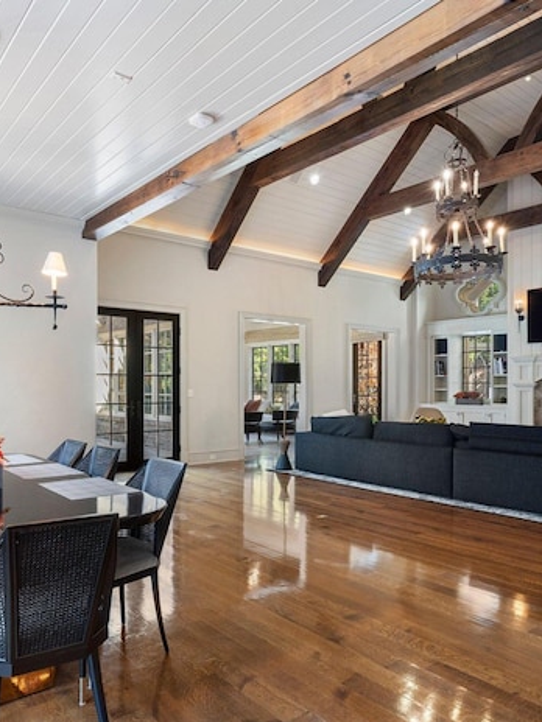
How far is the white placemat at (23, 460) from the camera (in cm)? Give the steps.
Edge pixels: (5, 461), (41, 459)
Real span ≈ 26.2 cm
Span in the image = √((41 - 5)² + (461 - 459)²) = 36 px
Focal length ≈ 540 px
Distance = focal length × real span / span in the image = 540 × 26.2 / 36 = 393.0 cm
